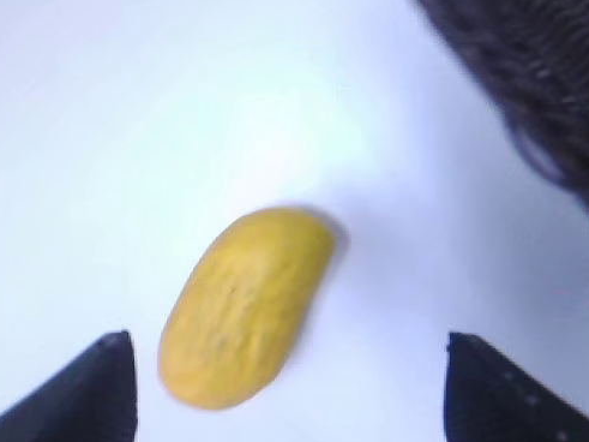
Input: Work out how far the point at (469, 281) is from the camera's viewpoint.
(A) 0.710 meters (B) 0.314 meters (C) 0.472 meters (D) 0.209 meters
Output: (B)
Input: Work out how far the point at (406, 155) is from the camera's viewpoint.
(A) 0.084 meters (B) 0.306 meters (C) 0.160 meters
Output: (B)
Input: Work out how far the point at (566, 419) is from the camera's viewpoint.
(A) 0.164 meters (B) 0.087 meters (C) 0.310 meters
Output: (B)
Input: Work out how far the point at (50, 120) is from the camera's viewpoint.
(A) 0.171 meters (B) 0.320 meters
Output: (B)
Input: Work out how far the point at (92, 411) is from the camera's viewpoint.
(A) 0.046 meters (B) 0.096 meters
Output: (B)
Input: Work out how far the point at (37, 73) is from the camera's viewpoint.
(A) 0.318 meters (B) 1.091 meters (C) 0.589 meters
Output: (A)
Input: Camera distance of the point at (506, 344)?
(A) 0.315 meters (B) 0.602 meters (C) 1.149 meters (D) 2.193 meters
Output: (A)
